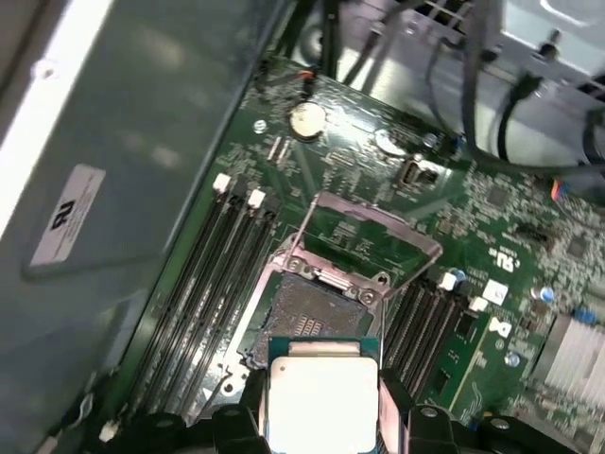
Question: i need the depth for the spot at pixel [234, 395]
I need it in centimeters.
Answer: Depth: 21.8 cm.

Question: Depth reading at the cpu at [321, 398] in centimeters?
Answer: The depth is 14.7 cm.

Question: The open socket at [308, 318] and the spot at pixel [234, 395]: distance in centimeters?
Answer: My estimate is 6.3 cm.

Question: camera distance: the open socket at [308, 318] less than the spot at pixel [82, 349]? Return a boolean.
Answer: false

